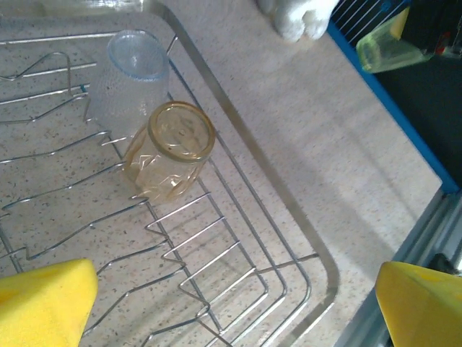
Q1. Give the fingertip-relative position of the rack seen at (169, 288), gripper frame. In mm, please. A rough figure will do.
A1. 63 mm left, 150 mm down and 122 mm forward

